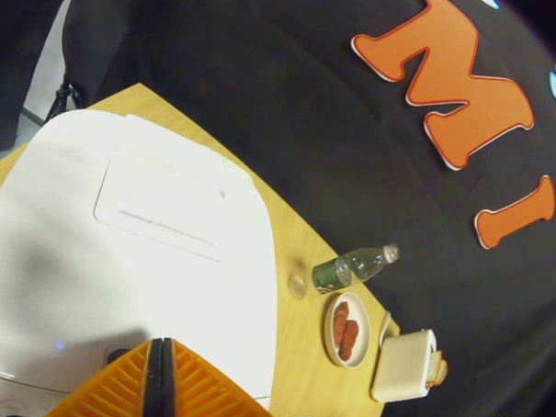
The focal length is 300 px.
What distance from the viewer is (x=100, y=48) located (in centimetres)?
59.5

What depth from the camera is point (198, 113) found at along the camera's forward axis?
2.121ft

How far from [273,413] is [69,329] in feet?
1.45

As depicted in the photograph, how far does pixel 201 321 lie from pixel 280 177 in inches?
21.97

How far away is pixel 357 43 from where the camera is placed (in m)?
0.46

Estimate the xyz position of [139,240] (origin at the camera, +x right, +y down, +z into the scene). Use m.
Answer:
(-0.091, 0.024, 0.178)

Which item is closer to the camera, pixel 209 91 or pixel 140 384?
pixel 140 384

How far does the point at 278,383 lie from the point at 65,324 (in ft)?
1.47

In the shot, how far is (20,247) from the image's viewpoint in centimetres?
11.2

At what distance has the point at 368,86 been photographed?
51.0 centimetres

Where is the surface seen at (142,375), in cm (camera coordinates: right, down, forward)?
(-4.7, 7.7, 9.1)

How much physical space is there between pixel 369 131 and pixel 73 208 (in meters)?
0.56

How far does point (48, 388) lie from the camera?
82mm

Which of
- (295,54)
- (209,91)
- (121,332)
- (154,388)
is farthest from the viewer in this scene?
(209,91)

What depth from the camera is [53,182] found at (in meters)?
0.15

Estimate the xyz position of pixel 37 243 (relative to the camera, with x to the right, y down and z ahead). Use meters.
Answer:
(-0.131, 0.022, 0.121)

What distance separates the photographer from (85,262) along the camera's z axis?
0.461 feet

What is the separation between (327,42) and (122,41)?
52.4 cm

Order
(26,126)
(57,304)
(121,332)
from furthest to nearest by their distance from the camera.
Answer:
(26,126), (121,332), (57,304)

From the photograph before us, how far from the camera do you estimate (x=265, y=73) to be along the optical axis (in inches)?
21.55

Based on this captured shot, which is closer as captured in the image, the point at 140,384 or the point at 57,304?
the point at 140,384

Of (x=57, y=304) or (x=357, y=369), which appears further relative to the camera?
(x=357, y=369)

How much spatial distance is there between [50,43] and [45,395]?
0.98 meters
